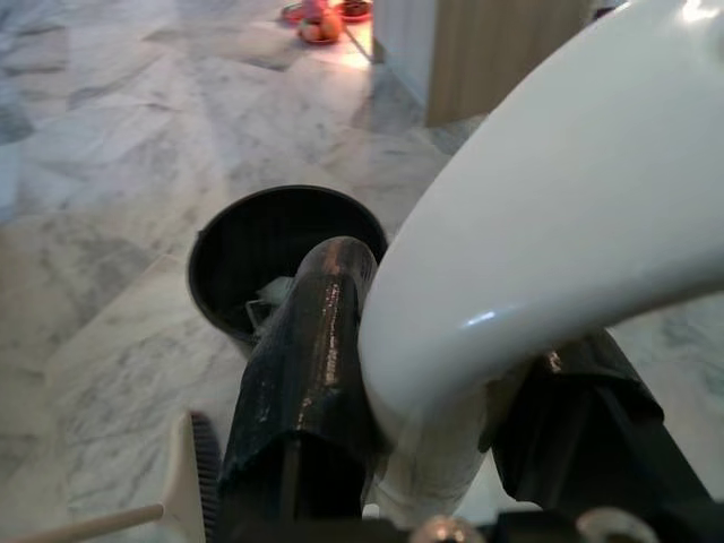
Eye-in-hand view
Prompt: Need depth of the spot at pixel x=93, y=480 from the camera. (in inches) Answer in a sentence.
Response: The distance between the lens and the spot at pixel x=93, y=480 is 30.2 inches.

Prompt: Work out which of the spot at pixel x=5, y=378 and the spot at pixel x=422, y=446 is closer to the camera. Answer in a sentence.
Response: Between the spot at pixel x=5, y=378 and the spot at pixel x=422, y=446, the one that comes first in depth is the spot at pixel x=422, y=446.

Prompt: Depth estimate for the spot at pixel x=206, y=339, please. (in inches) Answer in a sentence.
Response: The spot at pixel x=206, y=339 sits 35.3 inches from the camera.

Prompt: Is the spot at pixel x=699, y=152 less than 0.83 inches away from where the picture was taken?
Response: nope

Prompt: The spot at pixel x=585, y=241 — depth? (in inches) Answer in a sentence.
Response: The spot at pixel x=585, y=241 is at a depth of 2.3 inches.

